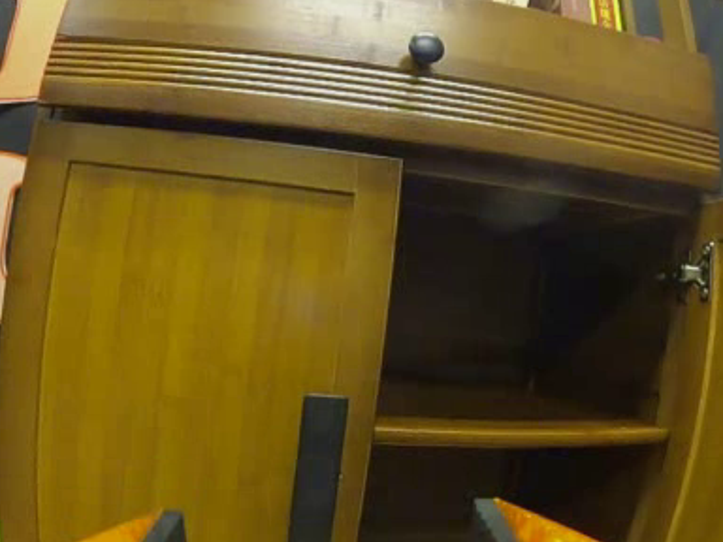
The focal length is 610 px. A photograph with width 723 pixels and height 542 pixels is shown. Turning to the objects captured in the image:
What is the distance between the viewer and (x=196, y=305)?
1.354 feet

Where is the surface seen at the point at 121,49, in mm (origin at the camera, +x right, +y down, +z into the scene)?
(-180, -190, 401)

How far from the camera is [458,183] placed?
1.525 ft

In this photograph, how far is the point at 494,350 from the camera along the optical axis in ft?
2.646

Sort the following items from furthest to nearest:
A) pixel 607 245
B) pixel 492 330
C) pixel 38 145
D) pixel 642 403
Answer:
pixel 492 330, pixel 607 245, pixel 642 403, pixel 38 145

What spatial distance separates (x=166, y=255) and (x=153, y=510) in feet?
0.719

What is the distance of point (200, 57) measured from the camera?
1.345 ft

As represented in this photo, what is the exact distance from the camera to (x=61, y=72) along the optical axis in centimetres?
39.1

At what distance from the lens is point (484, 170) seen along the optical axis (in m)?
0.448

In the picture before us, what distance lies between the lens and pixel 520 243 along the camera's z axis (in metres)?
0.809

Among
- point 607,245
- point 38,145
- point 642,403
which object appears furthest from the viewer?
point 607,245

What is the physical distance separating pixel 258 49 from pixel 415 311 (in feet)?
1.539

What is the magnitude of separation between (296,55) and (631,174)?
0.282m

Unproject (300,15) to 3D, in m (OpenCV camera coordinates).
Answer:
(-0.045, -0.223, 0.425)

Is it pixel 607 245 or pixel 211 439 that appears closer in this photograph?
pixel 211 439

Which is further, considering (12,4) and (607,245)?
(12,4)

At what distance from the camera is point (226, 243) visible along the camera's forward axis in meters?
0.418

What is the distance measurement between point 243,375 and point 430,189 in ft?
0.739

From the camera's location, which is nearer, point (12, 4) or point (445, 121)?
point (445, 121)

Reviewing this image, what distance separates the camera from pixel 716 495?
377 millimetres

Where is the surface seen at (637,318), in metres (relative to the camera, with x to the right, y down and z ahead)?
(0.273, 0.056, 0.550)

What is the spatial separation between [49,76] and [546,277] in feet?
2.172

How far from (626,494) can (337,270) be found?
38.0cm
